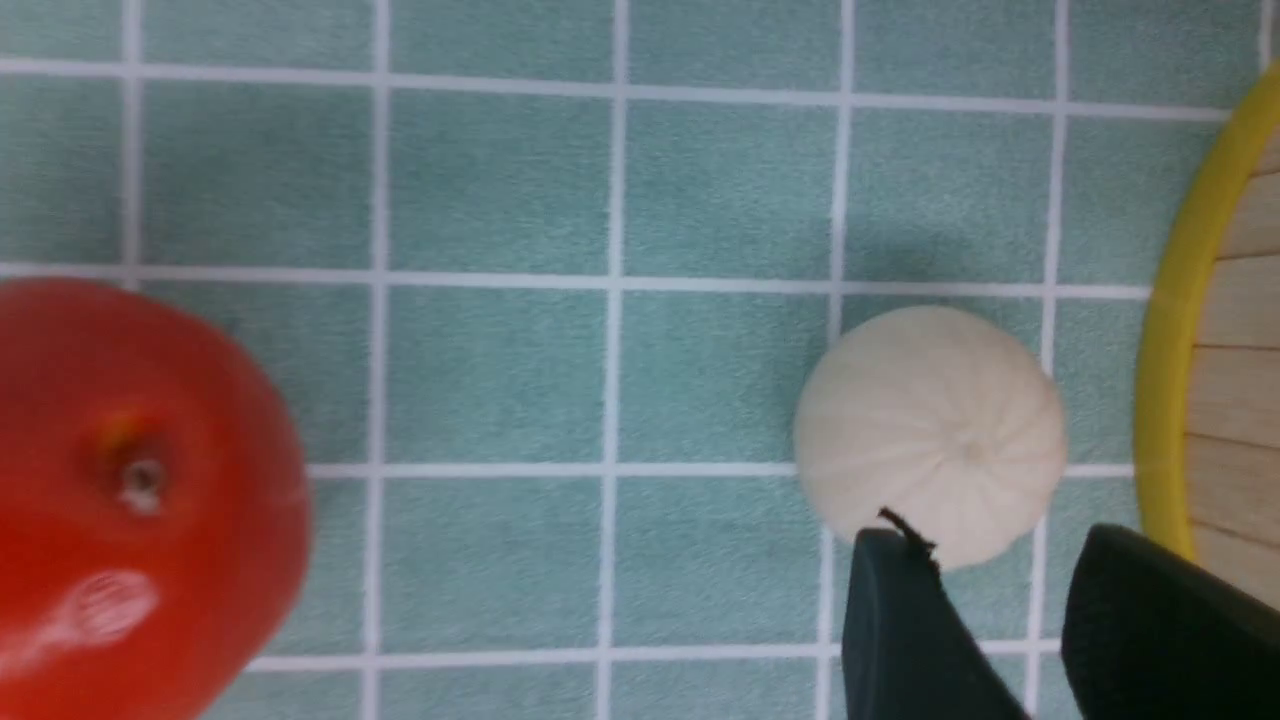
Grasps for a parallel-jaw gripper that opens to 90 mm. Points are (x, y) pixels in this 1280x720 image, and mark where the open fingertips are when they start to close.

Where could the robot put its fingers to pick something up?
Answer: [[857, 587], [946, 258]]

